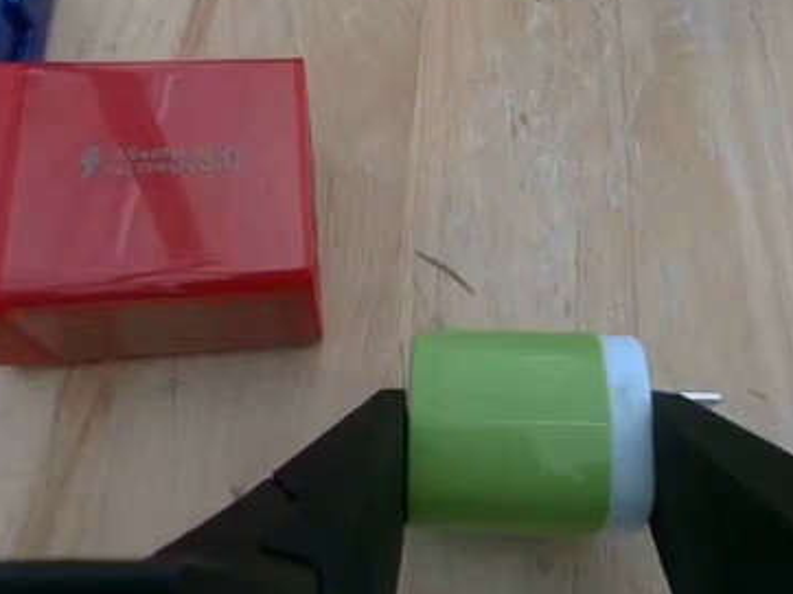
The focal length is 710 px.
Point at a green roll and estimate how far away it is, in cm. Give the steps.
Pixel: (529, 400)
Edges: (530, 334), (530, 533)
Span in pixels = 533 - 334 = 199 px
Physical span ≈ 2.9 cm
Distance from the camera = focal length * physical span / span in pixels = 710 * 2.9 / 199 = 10.3 cm
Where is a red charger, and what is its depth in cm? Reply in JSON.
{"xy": [125, 224], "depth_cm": 10.6}
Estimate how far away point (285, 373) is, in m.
0.12
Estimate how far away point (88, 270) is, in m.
0.10
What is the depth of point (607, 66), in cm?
16.1
